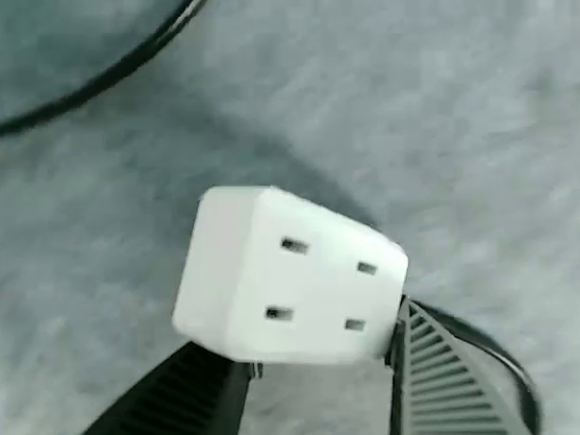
Test: the white square socket block at 321,282 width greater than 10 mm? -> Yep.
Distance of the white square socket block at 321,282 from the lens? Tell me briefly. -> Estimated at 102 mm.
